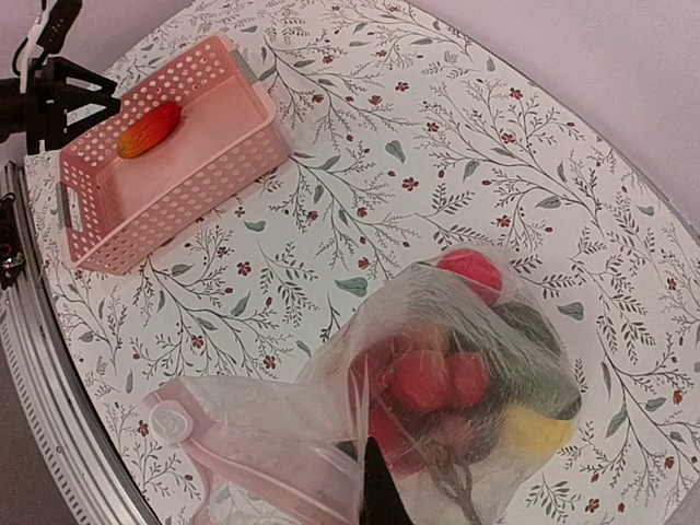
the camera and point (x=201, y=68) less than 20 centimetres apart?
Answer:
no
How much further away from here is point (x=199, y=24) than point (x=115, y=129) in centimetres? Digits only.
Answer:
11.3
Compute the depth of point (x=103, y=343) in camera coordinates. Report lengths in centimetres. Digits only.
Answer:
39.3
